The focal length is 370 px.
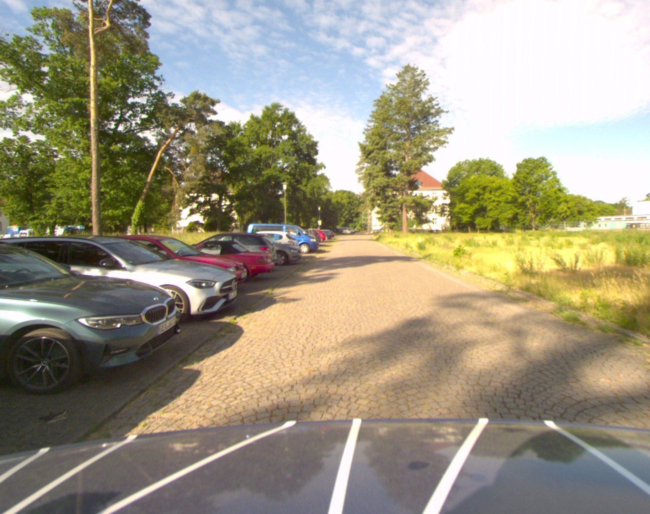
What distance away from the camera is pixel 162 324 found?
15.6ft

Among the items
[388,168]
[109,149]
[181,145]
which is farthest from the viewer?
[388,168]

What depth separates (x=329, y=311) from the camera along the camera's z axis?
24.7 ft

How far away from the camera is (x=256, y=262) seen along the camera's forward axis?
36.9 feet

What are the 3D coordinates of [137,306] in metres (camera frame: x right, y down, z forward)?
(-2.20, 0.57, 4.75)

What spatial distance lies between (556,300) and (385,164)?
58430 mm

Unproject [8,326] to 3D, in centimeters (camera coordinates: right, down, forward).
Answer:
(-292, 63, 386)

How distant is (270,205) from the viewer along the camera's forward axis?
2798 inches

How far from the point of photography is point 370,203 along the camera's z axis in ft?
222

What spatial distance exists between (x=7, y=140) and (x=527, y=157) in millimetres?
78741

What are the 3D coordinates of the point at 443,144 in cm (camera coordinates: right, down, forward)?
(1914, -1781, 5689)

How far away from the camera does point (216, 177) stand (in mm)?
61997

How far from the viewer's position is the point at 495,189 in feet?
206

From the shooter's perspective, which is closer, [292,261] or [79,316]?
[79,316]

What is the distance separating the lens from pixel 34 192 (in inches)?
2647

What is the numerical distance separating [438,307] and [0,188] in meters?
73.9

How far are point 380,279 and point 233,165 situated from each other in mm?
67878

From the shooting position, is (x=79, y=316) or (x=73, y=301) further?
(x=73, y=301)

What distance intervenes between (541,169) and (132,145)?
187 feet

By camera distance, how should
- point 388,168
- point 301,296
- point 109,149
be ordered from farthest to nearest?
point 388,168
point 109,149
point 301,296

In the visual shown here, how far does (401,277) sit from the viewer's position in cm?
1204

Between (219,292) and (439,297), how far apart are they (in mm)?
4874

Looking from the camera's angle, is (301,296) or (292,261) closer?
(301,296)
